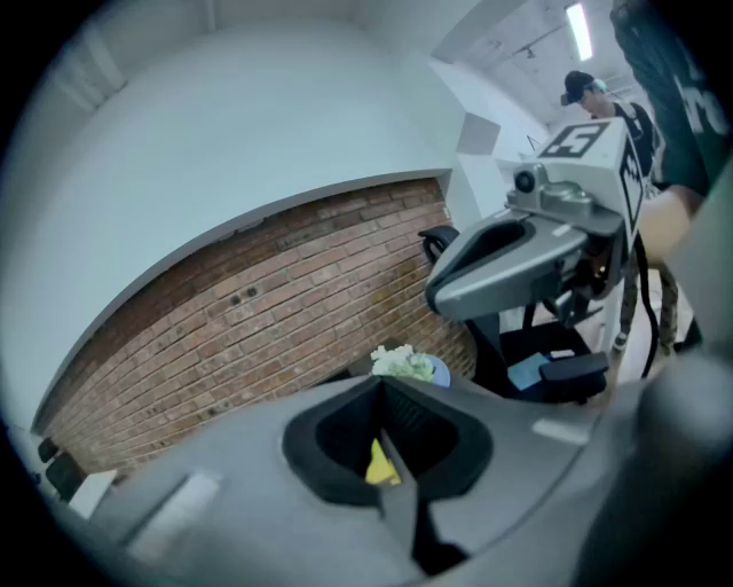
Q: For the log: distance between the surface at (233, 217) and the surface at (439, 185)?
A: 101.7 cm
Q: Estimate the camera's range to the surface at (280, 205).
A: 52.1 cm
Q: How far from the camera would you say the surface at (439, 185) is?
A: 87.9 cm
Q: Depth of the surface at (312, 171) from the viewer?
A: 50.8 cm
Q: The surface at (459, 179) is how far from the camera?
A: 75.0 cm
Q: the camera and the surface at (243, 194) less than 34 cm apart? Write 1 for yes and 0 for no.
A: 0
